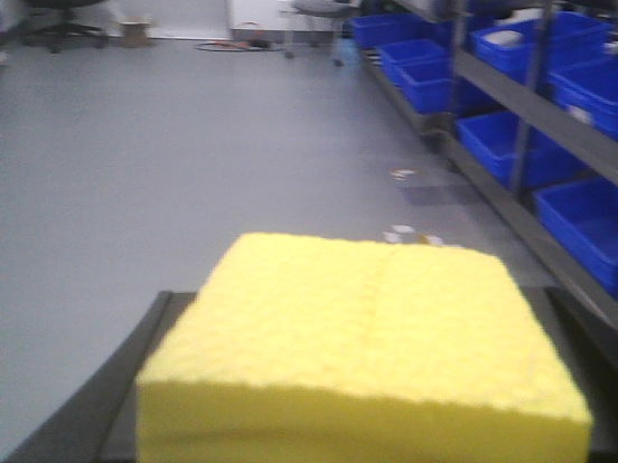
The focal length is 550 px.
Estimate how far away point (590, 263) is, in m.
1.63
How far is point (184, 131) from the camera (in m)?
2.77
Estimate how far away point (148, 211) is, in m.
2.04
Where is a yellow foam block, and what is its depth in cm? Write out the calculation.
Position in the image: (319, 350)
Opposite edges: (158, 348), (553, 348)
Size in pixels = 553 − 158 = 395 px
Physical size ≈ 5.8 cm
Depth = focal length × physical size ÷ size in pixels = 550 × 5.8 ÷ 395 = 8.1 cm
